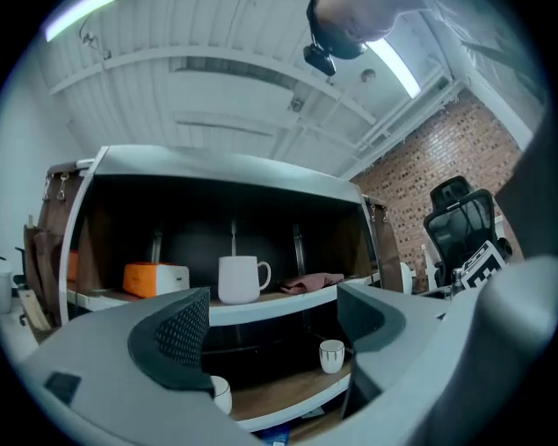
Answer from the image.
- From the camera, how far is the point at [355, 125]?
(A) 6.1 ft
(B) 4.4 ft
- (A)
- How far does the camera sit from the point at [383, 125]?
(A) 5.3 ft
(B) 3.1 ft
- (A)
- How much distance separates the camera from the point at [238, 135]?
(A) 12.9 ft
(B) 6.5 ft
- (B)
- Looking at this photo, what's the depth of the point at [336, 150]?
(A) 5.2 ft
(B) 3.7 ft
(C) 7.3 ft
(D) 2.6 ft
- (C)
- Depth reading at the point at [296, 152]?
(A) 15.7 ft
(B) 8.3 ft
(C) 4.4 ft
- (B)
